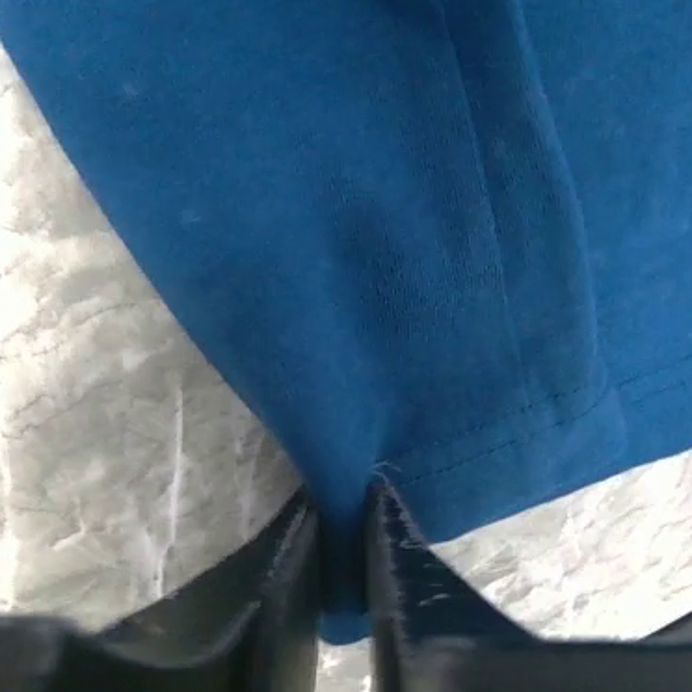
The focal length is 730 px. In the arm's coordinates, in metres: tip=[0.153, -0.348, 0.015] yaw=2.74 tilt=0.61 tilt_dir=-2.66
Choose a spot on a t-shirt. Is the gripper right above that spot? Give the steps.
T-shirt: at (506, 229)
Where the gripper would land: (344, 498)
Gap right in the picture ~ 0.033 m
Gap up in the picture ~ 0.052 m
Picture right, in the arm's axes = (cos(yaw), sin(yaw)) = (cos(2.74), sin(2.74)) = (-0.920, 0.391)
Picture up, in the arm's axes = (-sin(yaw), cos(yaw)) = (-0.391, -0.920)
Move = gap right * picture right + gap up * picture up = 0.033 * (-0.920, 0.391) + 0.052 * (-0.391, -0.920) = (-0.051, -0.035) m
Target = tip + move = (0.153, -0.348) + (-0.051, -0.035) = (0.102, -0.383) m
Length of the move = sqrt((-0.051)**2 + (-0.035)**2) = 0.062 m
Lined up (within 0.02 m)? 0.062 >= 0.02, so no
